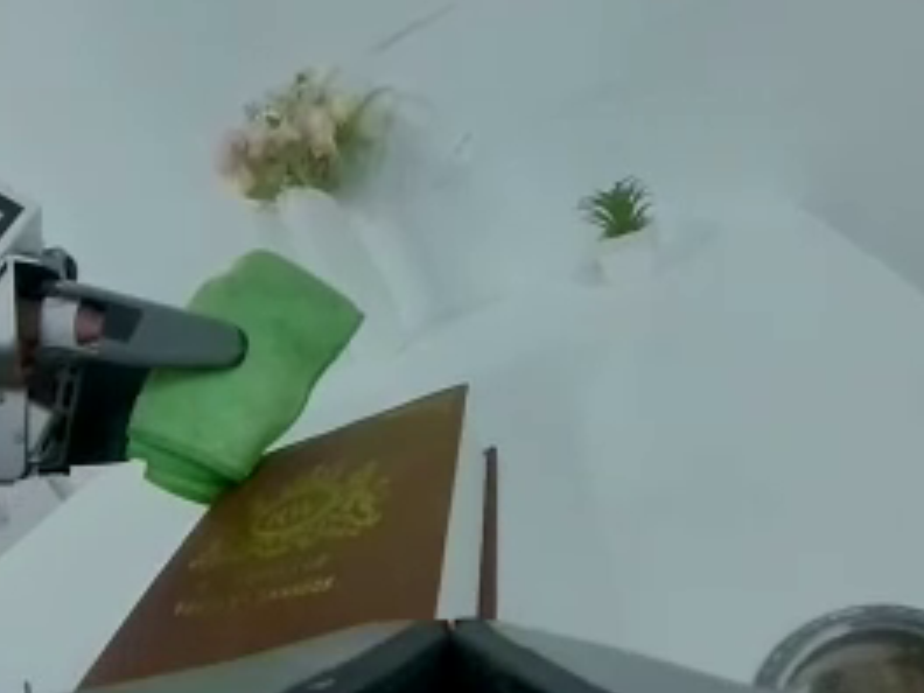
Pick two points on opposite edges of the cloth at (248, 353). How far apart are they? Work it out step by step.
Actual size: about 14.7 cm
Edge pixels: (157, 486), (304, 272)
Size in pixels = sqrt((304 - 157)^2 + (486 - 272)^2) = 260 px
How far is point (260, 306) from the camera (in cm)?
29.4
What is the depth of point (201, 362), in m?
0.264
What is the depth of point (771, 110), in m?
0.438
